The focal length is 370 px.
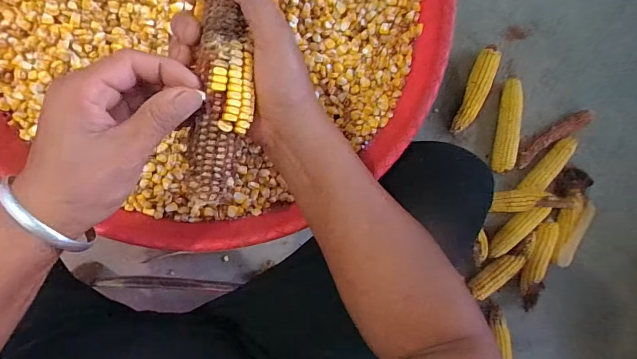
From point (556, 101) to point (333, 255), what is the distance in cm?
76.7

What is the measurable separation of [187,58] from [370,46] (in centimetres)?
20.2

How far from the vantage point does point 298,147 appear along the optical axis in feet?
0.900

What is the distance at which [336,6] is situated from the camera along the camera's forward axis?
378 mm

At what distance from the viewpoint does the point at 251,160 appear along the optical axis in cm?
38.1

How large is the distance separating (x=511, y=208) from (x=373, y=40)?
0.598 metres

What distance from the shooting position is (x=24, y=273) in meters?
0.210

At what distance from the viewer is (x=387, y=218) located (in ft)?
0.941

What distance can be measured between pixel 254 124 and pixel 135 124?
0.082m

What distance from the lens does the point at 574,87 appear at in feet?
2.595

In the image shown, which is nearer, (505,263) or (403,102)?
(403,102)

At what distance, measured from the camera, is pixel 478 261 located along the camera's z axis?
0.844 meters

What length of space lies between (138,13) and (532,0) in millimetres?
821

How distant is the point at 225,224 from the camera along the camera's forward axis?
362 mm

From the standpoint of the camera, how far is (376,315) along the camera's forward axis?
0.964 feet

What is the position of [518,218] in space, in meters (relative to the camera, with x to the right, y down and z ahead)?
(0.442, 0.085, 0.814)

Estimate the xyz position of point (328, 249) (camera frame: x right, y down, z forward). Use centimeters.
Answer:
(0.8, 5.7, 29.9)

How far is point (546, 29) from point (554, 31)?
0.017 meters

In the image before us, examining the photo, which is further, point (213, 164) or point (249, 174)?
point (249, 174)

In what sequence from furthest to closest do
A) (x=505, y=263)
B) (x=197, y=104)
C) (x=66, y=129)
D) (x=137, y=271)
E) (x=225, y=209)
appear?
(x=505, y=263) > (x=137, y=271) > (x=225, y=209) > (x=197, y=104) > (x=66, y=129)

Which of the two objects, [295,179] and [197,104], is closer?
[197,104]

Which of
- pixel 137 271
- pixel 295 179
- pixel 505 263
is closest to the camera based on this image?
pixel 295 179

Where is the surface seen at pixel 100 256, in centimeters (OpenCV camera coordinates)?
(-44.5, 15.8, 75.4)
